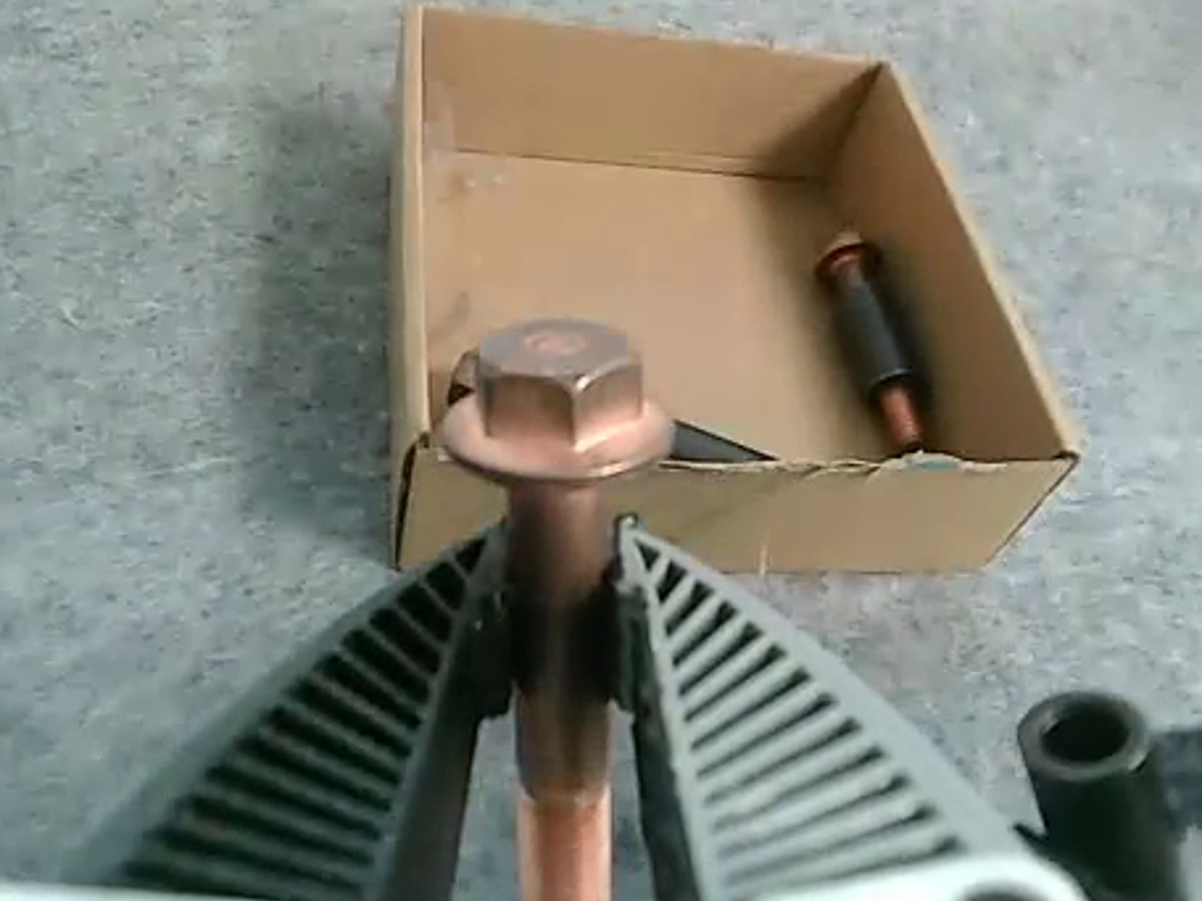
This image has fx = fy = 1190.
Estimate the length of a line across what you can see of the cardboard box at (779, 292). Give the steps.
Real size ≈ 15.5 cm
Endpoints: (393, 286), (1004, 296)
Apparent size = √((1004 - 393)² + (296 - 286)²) = 611 px
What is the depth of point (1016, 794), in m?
0.268
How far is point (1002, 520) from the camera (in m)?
0.288
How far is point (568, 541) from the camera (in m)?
0.117
